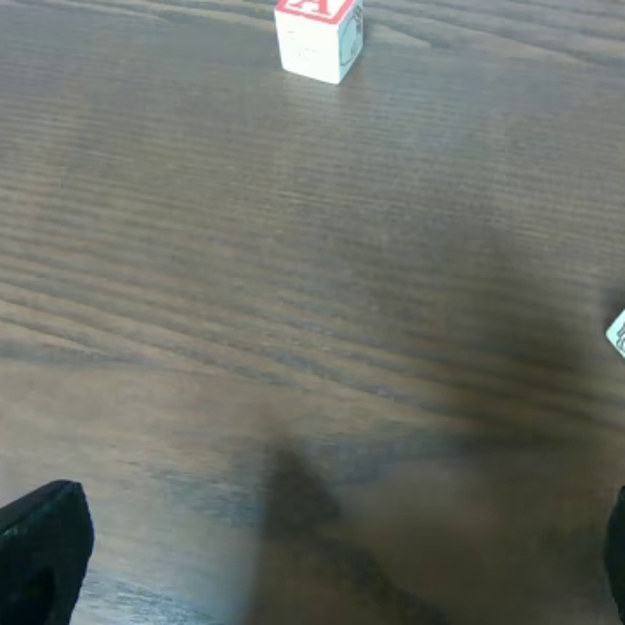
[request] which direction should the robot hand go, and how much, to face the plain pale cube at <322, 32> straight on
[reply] Left by 0.8 centimetres, up by 7.5 centimetres
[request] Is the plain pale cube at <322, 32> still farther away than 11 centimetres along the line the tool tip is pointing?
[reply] Yes
